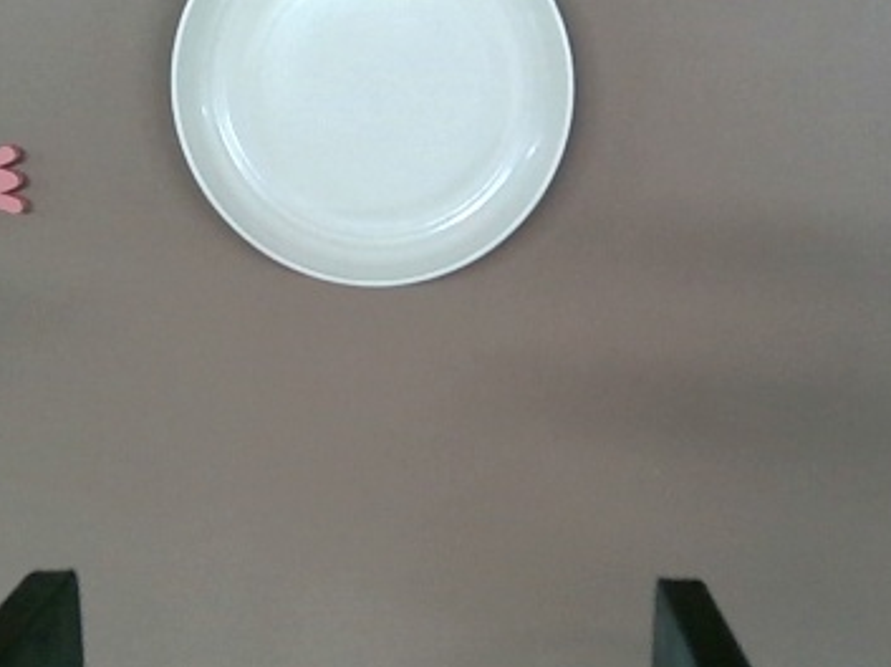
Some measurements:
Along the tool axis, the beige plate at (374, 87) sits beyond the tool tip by 35.3 centimeters.
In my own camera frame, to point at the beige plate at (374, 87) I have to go up.
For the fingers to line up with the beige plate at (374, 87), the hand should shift 2.0 centimeters to the left.
